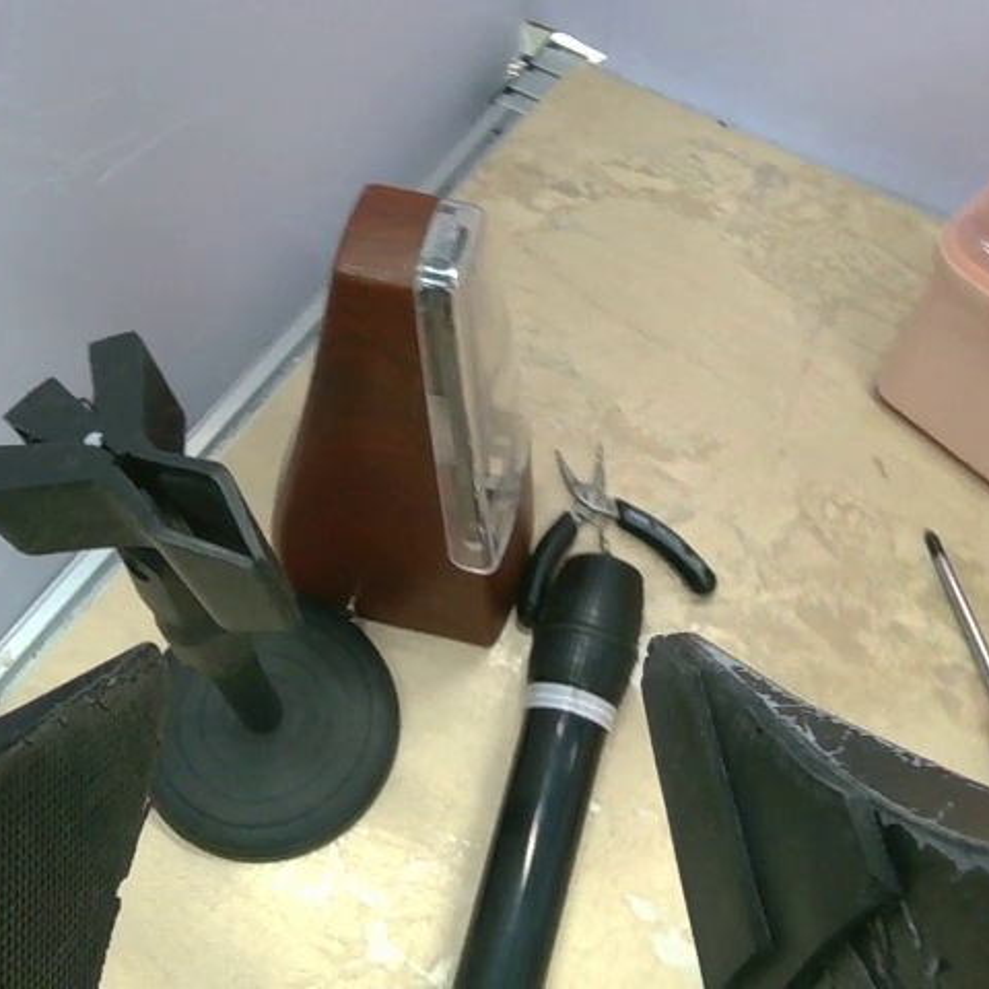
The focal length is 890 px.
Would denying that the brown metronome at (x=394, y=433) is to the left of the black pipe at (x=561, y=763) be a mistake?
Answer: yes
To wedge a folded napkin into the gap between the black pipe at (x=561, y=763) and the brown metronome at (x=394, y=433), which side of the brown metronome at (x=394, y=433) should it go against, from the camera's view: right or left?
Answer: right
